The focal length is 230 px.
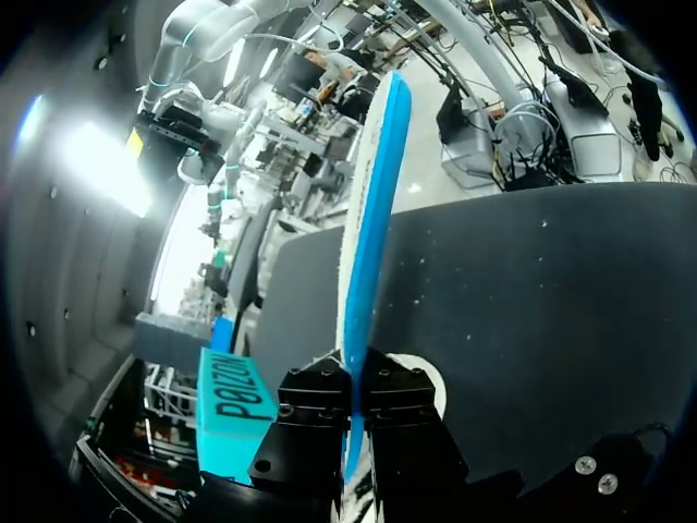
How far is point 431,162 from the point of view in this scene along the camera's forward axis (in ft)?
4.532

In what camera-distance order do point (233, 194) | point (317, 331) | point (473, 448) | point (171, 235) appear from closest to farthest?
point (473, 448), point (317, 331), point (233, 194), point (171, 235)

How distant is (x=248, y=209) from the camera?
4618mm

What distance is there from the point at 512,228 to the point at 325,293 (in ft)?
0.944

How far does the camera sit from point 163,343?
4.049ft

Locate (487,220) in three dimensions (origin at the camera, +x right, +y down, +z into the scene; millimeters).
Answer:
(119, -42, 180)

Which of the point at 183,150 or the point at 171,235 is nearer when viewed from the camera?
the point at 183,150

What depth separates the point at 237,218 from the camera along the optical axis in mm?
4576

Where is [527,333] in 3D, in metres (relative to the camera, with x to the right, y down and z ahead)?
(0.121, 0.047, 0.123)

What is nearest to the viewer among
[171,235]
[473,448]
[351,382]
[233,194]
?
[351,382]

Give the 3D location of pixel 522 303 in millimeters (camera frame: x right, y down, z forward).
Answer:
(122, 26, 134)

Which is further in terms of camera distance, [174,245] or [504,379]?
[174,245]

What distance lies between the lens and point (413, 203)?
1414mm

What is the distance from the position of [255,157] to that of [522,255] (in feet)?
12.581

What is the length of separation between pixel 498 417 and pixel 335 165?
2.020 metres

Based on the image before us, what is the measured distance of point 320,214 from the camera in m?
2.409

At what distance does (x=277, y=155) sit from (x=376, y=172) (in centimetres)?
377.8

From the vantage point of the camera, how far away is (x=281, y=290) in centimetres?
55.6

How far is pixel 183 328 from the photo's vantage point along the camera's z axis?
1400 mm

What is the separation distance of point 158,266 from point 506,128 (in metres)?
6.195

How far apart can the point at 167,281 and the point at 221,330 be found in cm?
462.9

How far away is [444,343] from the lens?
0.579 ft

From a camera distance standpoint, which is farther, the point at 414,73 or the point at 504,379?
the point at 414,73
